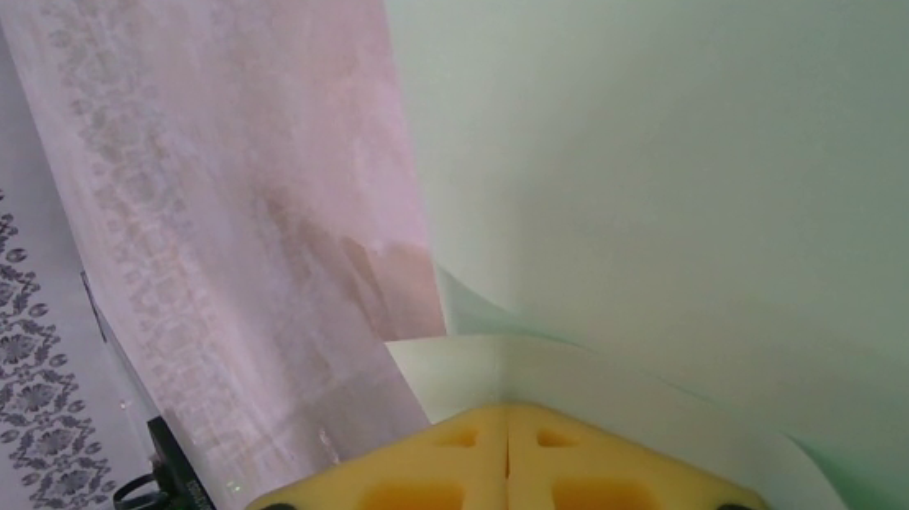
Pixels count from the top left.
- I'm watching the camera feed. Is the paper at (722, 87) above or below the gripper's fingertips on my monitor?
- above
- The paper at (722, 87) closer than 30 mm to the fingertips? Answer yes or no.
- no
